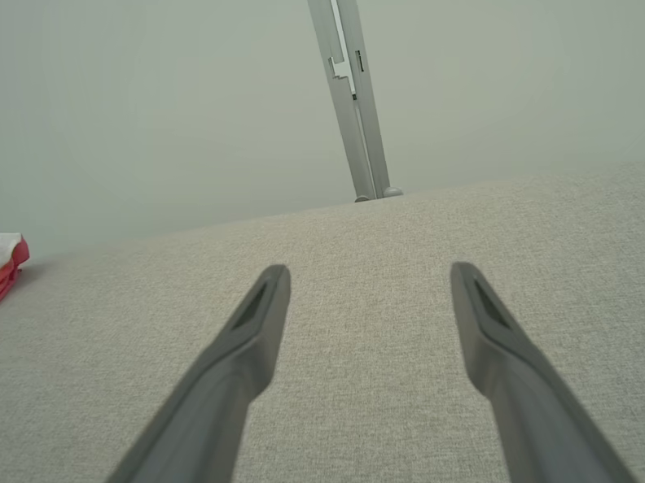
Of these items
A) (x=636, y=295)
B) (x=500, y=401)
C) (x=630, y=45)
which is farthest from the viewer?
(x=630, y=45)

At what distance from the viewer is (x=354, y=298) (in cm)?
30.2

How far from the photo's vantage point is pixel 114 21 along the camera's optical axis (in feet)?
2.249

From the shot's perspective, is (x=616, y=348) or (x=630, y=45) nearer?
(x=616, y=348)

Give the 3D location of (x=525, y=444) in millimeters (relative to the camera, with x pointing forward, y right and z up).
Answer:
(63, 34, -34)

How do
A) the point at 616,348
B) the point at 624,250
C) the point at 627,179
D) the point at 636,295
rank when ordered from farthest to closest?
the point at 627,179 > the point at 624,250 > the point at 636,295 > the point at 616,348

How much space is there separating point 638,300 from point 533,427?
0.236 meters

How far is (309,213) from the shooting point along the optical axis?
1.523ft

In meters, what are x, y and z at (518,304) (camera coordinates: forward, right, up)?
(0.256, 0.129, -0.042)

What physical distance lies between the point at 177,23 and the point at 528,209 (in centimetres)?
62.5

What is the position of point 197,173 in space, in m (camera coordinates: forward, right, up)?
(0.796, -0.241, 0.131)

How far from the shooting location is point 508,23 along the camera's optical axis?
0.596 metres

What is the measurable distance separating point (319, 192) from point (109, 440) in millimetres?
579

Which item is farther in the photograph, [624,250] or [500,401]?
[624,250]

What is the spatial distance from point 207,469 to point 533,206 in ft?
1.219

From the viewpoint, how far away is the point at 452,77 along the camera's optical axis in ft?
2.121

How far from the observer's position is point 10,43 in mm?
727

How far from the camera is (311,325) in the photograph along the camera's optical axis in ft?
0.948

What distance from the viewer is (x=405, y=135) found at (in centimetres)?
70.3

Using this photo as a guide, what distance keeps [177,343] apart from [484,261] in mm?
244

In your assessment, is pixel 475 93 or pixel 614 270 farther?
pixel 475 93

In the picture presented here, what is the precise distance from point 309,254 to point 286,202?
16.98 inches

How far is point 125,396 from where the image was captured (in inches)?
11.06
